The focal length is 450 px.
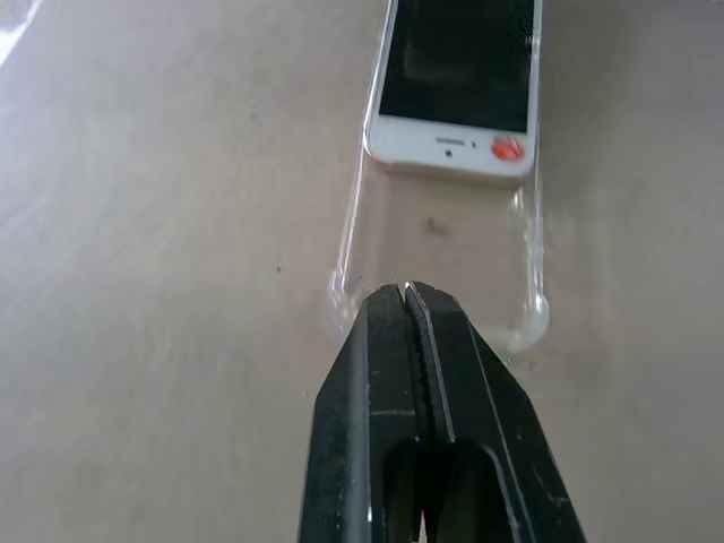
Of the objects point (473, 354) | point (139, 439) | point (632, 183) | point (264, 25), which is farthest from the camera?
point (264, 25)

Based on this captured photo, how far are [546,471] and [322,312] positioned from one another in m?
0.082

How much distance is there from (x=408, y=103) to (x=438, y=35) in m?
0.034

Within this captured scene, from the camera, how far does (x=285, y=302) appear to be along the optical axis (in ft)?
0.426

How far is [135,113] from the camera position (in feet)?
0.531

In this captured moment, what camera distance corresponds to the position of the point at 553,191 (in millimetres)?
138

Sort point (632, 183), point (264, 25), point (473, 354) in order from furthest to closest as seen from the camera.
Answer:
point (264, 25) → point (632, 183) → point (473, 354)

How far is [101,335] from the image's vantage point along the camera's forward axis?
0.419 ft

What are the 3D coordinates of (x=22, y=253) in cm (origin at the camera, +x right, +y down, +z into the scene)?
(-10.8, -0.6, 14.0)

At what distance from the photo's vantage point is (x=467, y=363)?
6.6 centimetres

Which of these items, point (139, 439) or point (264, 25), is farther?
point (264, 25)

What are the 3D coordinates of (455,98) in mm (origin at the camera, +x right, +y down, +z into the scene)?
(32, -60, 152)

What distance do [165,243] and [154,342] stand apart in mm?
32

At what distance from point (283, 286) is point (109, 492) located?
68 millimetres

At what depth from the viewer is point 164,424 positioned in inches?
4.57

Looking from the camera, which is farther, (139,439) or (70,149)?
(70,149)

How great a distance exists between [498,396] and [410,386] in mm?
12

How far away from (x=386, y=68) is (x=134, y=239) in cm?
10.5

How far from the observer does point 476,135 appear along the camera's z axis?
0.480 feet

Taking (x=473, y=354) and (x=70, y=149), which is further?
(x=70, y=149)

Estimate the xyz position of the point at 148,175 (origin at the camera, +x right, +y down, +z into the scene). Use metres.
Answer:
(-0.073, -0.033, 0.151)

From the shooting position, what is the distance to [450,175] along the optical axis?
0.144m

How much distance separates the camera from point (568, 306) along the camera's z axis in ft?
0.408
